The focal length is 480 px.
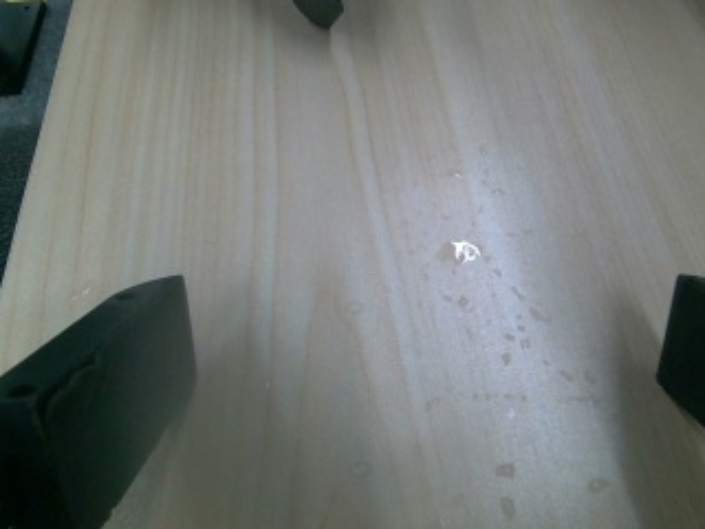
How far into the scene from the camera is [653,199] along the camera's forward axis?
111mm

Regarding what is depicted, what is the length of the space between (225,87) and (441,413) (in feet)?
0.342

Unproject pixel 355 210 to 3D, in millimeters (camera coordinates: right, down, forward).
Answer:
(1, -13, 115)

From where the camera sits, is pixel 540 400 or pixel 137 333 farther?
pixel 540 400

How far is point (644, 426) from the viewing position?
88 mm

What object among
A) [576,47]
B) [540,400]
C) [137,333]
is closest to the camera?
[137,333]

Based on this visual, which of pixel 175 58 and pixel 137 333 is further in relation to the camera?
pixel 175 58

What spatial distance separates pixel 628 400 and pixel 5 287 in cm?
13.5

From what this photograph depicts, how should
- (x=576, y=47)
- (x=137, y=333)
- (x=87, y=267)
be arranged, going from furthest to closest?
(x=576, y=47) > (x=87, y=267) > (x=137, y=333)

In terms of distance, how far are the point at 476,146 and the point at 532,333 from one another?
0.167 feet

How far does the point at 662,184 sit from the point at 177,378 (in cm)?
11.6

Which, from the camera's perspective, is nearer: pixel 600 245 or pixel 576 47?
pixel 600 245

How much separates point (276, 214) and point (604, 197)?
0.079 m

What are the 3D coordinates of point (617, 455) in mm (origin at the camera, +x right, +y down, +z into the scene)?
(50, 36, 86)

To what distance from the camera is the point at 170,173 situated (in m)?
0.123

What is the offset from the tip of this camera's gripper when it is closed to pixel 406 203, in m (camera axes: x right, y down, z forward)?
(-0.003, -0.021, 0.003)

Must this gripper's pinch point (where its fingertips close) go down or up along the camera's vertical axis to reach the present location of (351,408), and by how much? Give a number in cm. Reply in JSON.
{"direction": "down", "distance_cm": 2.2}

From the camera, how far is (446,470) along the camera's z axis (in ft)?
0.286

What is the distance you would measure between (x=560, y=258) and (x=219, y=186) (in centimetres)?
8.3

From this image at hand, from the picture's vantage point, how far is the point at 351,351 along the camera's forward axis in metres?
0.099

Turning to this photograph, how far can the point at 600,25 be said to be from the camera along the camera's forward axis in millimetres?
140

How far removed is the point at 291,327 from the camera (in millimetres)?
102

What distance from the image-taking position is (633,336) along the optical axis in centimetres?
9.6

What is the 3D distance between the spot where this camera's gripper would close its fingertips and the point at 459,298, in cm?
1.2

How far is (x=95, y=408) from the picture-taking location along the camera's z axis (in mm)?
58

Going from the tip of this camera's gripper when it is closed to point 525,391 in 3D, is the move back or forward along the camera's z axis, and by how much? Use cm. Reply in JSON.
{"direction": "back", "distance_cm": 1.9}

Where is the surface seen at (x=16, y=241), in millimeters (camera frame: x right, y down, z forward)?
(-78, -5, 117)
